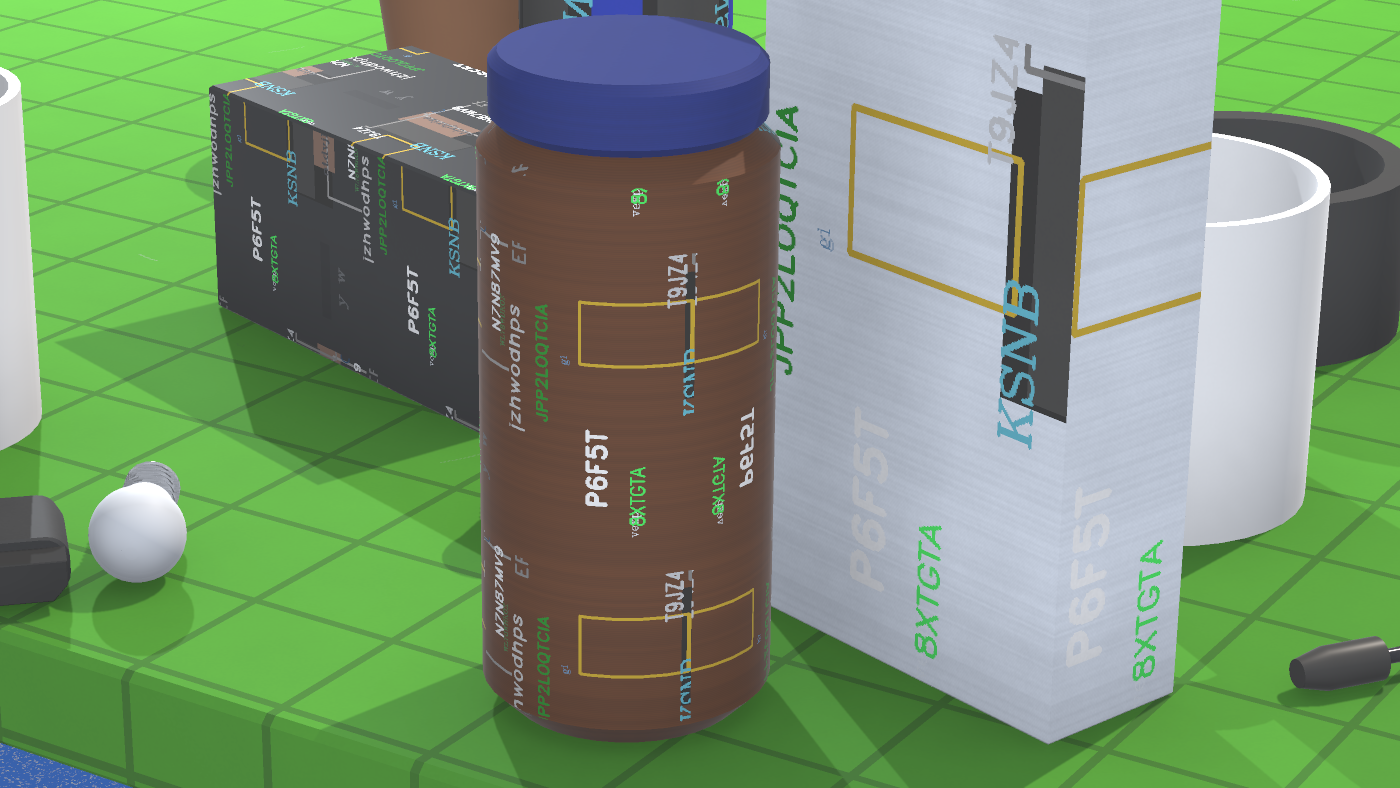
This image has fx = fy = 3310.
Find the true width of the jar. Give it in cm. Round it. roughly 6 centimeters
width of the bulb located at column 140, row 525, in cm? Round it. roughly 2 centimeters
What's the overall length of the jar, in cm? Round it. roughly 15 centimeters
